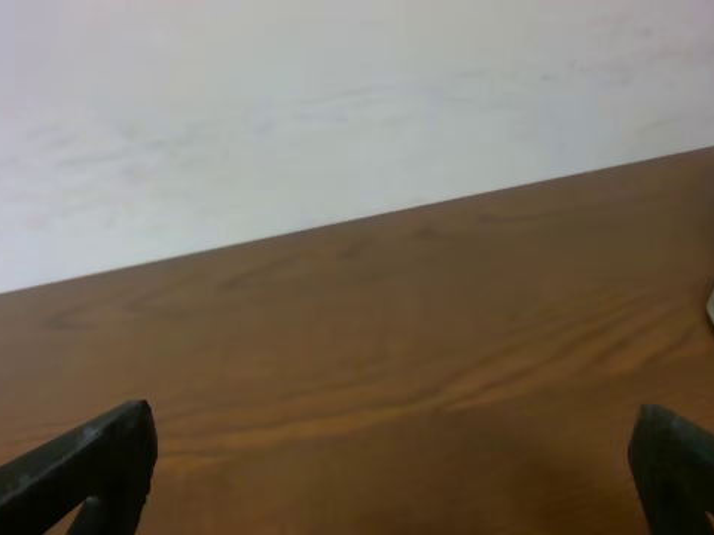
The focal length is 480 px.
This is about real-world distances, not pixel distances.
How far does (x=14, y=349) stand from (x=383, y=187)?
428mm

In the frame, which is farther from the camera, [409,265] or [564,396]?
[409,265]

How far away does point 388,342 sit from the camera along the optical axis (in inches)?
15.47

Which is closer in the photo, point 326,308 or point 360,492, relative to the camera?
point 360,492

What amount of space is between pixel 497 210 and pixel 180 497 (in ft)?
1.414

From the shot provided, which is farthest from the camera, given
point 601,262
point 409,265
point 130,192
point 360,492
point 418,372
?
point 130,192

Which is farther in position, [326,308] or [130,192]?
[130,192]

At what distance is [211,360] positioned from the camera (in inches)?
16.56

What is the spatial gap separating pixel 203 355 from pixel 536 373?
277mm

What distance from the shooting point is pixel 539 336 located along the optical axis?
361mm

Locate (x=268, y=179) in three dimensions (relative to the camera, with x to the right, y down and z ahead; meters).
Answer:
(-0.105, -0.106, 0.588)

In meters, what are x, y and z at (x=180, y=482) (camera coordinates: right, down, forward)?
(-0.111, 0.137, 0.315)

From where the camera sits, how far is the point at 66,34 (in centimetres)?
51.2

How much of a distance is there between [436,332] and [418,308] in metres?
0.040

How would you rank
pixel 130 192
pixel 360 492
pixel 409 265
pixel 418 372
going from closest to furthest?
pixel 360 492, pixel 418 372, pixel 409 265, pixel 130 192

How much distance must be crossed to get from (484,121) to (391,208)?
0.154m

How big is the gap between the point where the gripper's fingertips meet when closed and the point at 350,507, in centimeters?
20.5

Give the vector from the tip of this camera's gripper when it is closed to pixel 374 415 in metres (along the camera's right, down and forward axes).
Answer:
(0.006, 0.066, 0.234)

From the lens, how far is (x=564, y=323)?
368 millimetres

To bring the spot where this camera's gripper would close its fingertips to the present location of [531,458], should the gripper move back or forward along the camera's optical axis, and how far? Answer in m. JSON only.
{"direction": "forward", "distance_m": 0.179}

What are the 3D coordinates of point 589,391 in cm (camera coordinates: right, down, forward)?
(15.3, 8.1, 30.5)

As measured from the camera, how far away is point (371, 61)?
0.530 m

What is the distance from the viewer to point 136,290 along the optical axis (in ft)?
1.861

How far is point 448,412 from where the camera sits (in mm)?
316

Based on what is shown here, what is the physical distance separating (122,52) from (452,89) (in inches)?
14.07

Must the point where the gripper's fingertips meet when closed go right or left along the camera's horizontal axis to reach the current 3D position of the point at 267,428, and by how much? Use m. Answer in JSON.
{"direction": "left", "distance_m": 0.068}

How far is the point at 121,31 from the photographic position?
1.679ft
